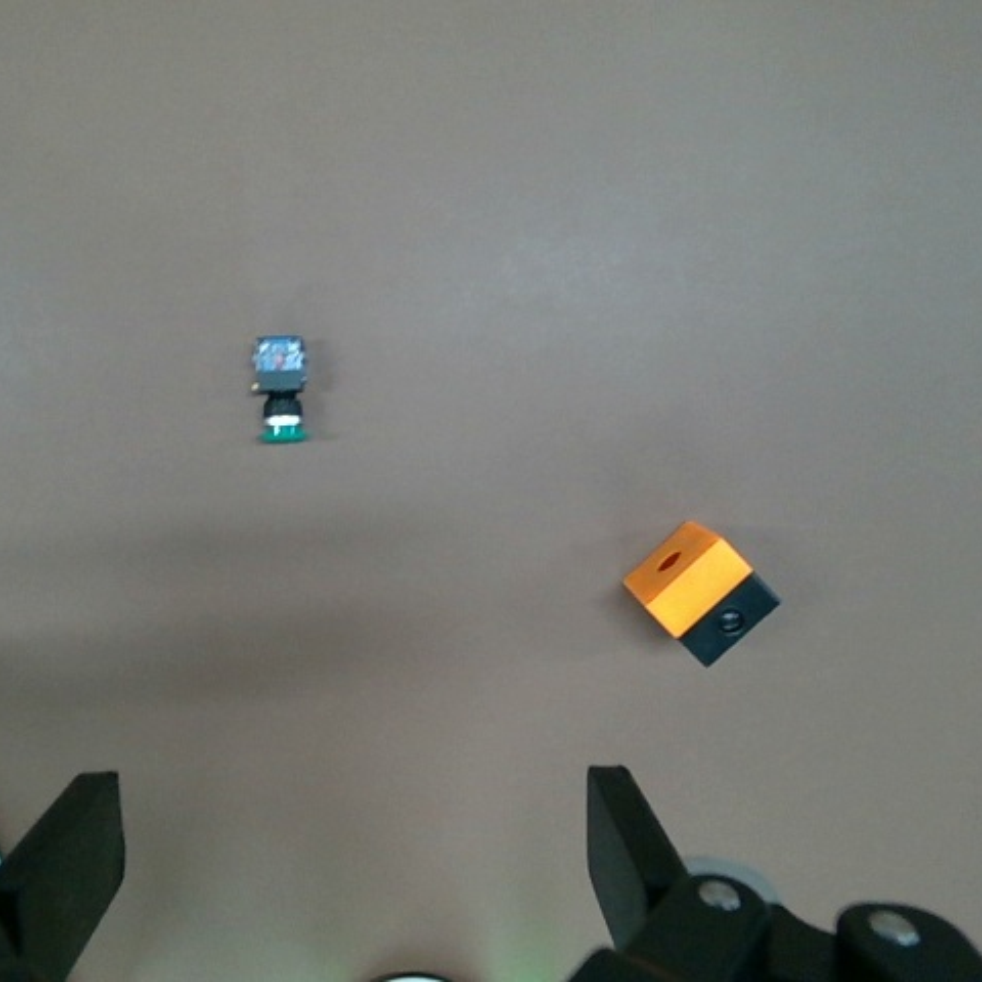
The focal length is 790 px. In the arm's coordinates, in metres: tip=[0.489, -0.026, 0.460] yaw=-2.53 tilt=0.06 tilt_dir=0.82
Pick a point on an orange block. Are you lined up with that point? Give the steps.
Orange block: pixel (692, 571)
Spot straight below the gripper: (425, 493)
Error right in the picture: about 0.188 m
Error up in the picture: about -0.045 m
Picture right, in the arm's axes = (cos(yaw), sin(yaw)) = (cos(-2.53), sin(-2.53)) = (-0.819, -0.574)
Picture up, in the arm's axes = (-sin(yaw), cos(yaw)) = (0.574, -0.819)
Move = error right * picture right + error up * picture up = 0.188 * (-0.819, -0.574) + (-0.045) * (0.574, -0.819) = (-0.180, -0.071) m
Goal = tip + move = (0.489, -0.026) + (-0.180, -0.071) = (0.309, -0.097) m
Distance to move = sqrt((-0.180)^2 + (-0.071)^2) = 0.193 m
Lined up (within 0.02 m)? 0.193 >= 0.02, so no
